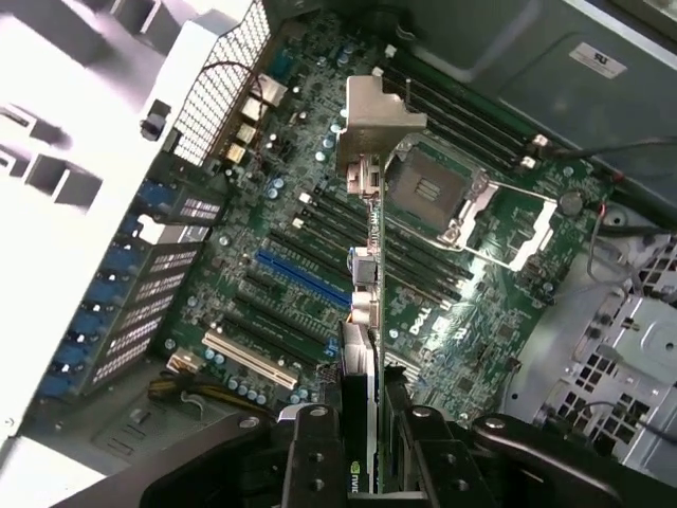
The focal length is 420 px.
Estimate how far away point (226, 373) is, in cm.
35.8
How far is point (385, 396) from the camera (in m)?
0.132
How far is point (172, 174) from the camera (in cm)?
25.4
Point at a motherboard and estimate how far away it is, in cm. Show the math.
Pixel: (261, 304)
Endpoints: (268, 407), (446, 78)
Size in pixels = √((446 − 268)² + (407 − 78)²) = 374 px
Physical size ≈ 31.8 cm
Depth = focal length × physical size ÷ size in pixels = 420 × 31.8 ÷ 374 = 35.7 cm
